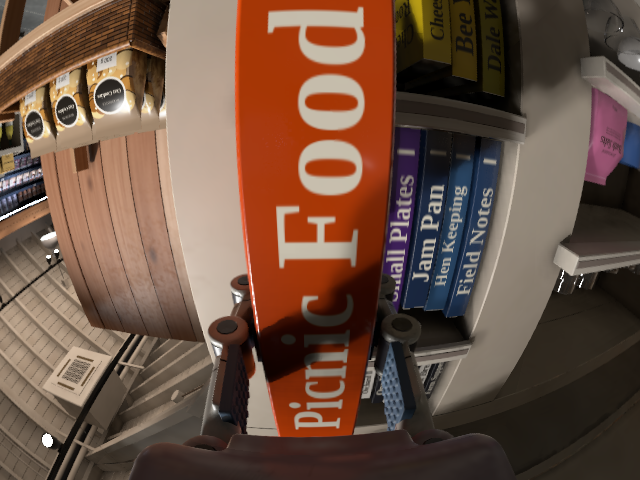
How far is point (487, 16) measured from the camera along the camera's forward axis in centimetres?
20.8

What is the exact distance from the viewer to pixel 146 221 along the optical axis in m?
0.842

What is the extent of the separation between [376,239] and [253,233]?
0.098 feet

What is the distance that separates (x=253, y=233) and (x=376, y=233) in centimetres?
3.0

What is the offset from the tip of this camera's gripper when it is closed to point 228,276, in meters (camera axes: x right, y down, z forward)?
(-0.101, 0.018, 0.162)

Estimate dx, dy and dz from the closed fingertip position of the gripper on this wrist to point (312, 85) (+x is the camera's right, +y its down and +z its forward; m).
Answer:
(0.002, -0.057, -0.086)

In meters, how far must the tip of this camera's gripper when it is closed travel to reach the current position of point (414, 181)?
0.214

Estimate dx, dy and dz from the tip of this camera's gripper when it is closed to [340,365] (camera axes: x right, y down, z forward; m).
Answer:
(0.010, 0.017, -0.054)

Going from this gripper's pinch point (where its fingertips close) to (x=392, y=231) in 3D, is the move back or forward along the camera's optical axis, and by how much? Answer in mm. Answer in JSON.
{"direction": "forward", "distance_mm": 182}

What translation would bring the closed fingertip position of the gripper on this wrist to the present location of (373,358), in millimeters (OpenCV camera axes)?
(76, 137, 207)

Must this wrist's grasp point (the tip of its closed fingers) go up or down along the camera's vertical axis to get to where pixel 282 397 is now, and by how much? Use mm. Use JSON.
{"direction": "down", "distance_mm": 35}

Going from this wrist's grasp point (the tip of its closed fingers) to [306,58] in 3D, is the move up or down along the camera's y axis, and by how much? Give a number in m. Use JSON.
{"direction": "up", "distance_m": 0.063}

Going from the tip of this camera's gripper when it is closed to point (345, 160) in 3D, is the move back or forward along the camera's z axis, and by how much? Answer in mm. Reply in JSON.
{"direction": "back", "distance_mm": 79}

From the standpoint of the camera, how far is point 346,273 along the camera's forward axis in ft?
0.230

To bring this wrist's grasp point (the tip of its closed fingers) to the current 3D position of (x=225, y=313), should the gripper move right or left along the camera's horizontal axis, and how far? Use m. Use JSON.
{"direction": "left", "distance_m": 0.114}

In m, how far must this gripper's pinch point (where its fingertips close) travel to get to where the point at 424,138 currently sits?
0.228

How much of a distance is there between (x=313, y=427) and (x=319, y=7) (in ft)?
0.475

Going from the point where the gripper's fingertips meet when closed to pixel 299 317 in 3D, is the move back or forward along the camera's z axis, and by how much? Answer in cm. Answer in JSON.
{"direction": "back", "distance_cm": 6.3}

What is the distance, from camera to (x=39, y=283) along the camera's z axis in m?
3.122

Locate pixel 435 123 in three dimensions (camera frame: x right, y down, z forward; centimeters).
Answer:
(11.1, -11.2, 23.1)
